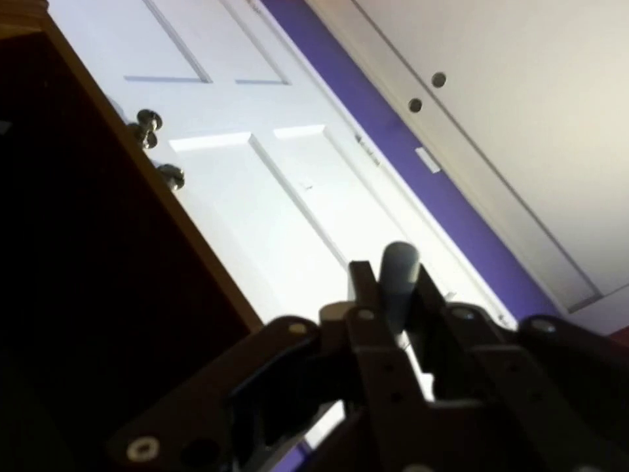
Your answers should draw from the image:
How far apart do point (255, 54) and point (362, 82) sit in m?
0.763

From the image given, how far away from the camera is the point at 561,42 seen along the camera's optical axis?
6.018ft

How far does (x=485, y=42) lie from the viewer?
1.981 metres

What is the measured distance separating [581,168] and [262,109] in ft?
4.410

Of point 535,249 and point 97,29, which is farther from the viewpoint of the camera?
point 535,249

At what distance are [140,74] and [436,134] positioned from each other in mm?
1470

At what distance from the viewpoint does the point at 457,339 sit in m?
0.115

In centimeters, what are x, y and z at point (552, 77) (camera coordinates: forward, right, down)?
(189.9, 91.9, -61.7)

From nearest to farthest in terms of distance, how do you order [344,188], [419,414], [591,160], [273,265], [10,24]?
[419,414] → [10,24] → [273,265] → [344,188] → [591,160]

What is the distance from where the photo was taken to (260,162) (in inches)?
51.85

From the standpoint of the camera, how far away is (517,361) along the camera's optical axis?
3.94 inches

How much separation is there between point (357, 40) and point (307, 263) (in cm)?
144.6

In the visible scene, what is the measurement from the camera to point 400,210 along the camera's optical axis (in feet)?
5.711

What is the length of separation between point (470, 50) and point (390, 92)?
39.3cm

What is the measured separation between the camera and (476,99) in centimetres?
208.9

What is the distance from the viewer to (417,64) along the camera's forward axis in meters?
2.166

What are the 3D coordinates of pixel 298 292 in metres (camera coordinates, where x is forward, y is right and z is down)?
(1.134, -0.039, 0.134)

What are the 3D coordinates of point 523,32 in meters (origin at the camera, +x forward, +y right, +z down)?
(1.891, 0.805, -0.787)

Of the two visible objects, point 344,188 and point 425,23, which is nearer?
point 344,188

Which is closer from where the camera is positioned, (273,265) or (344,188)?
(273,265)

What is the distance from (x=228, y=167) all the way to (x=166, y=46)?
394mm

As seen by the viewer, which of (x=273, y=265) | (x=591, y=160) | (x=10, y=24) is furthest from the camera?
(x=591, y=160)

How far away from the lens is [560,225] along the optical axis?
82.96 inches
